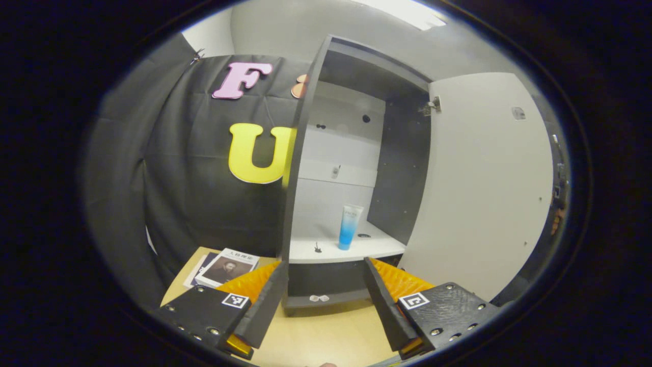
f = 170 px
Input: Which of point (311, 137) and point (229, 229) is at the greater distance from the camera?
A: point (229, 229)
B: point (311, 137)
Output: A
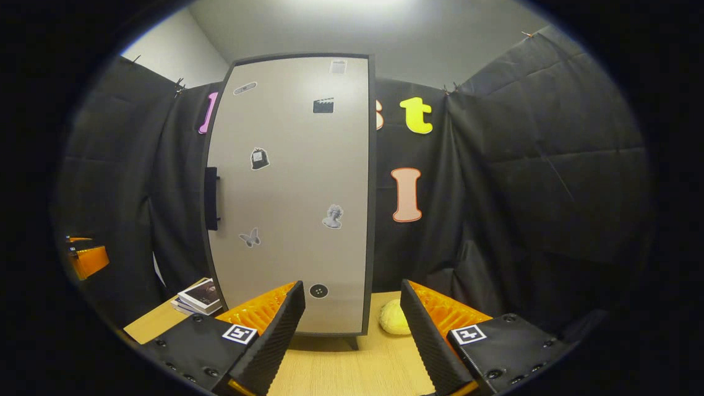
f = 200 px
Input: Which of point (453, 273) and point (258, 206) is at the greater distance from the camera?
A: point (258, 206)
B: point (453, 273)
Output: B
